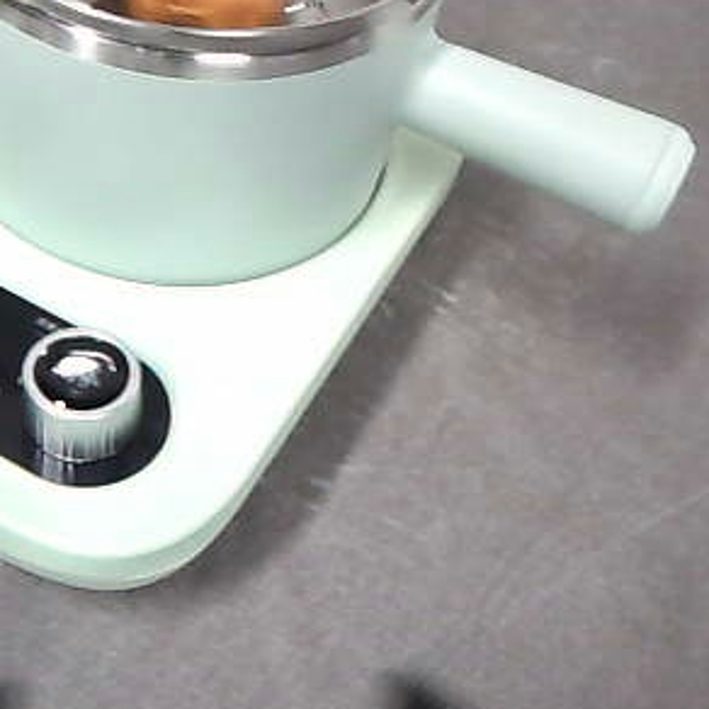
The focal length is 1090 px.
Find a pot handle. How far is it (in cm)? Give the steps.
Position in the image: (576, 144)
Edge pixels: (417, 73), (679, 189)
Span in pixels = sqrt((679 - 417)**2 + (189 - 73)**2) = 287 px
Physical span ~ 8.0 cm
Distance = focal length * physical span / span in pixels = 1090 * 8.0 / 287 = 30.4 cm
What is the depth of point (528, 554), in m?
0.367
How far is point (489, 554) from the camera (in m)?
0.365
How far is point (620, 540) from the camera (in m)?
0.373
